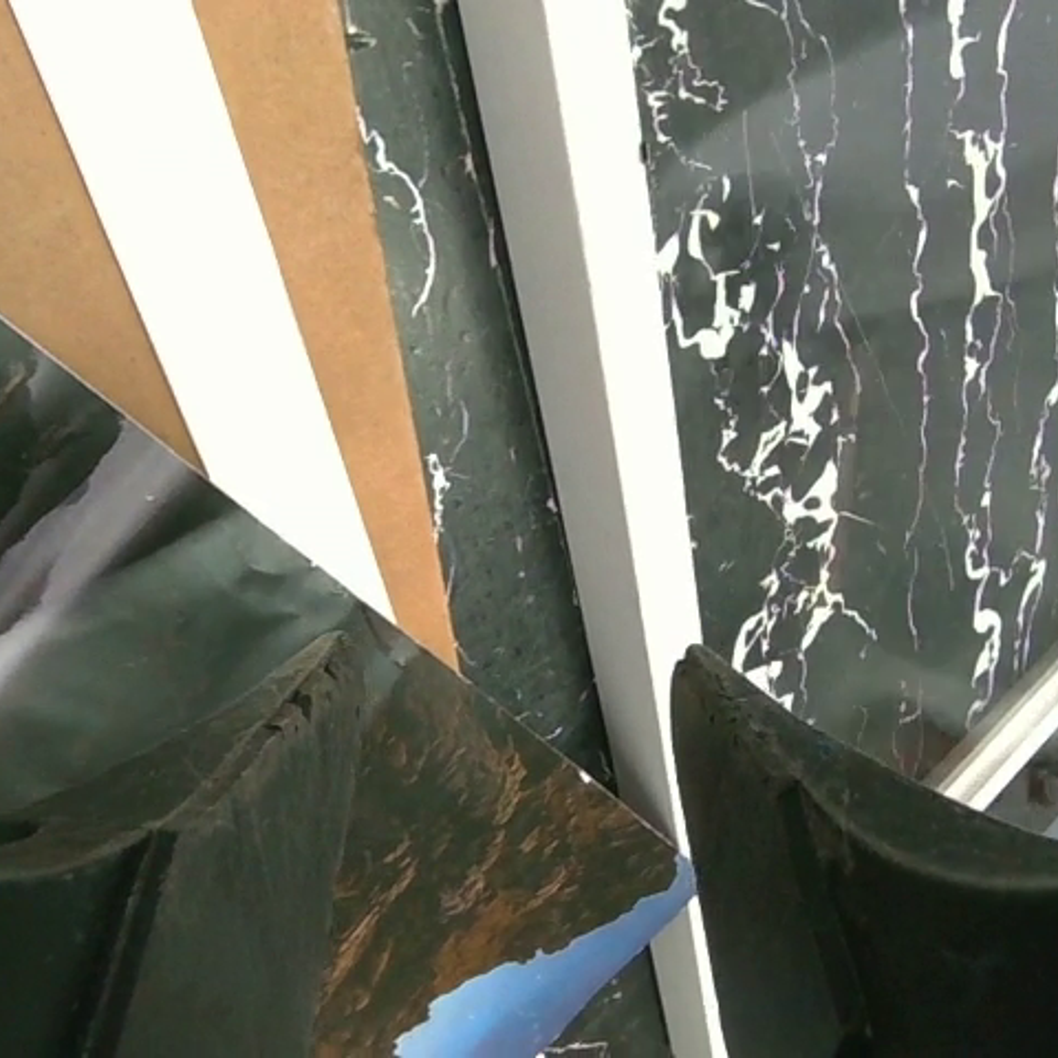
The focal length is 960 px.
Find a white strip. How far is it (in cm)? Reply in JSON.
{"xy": [120, 54], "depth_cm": 14.2}
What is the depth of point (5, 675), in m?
0.161
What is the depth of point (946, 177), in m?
0.295
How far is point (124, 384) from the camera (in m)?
0.158
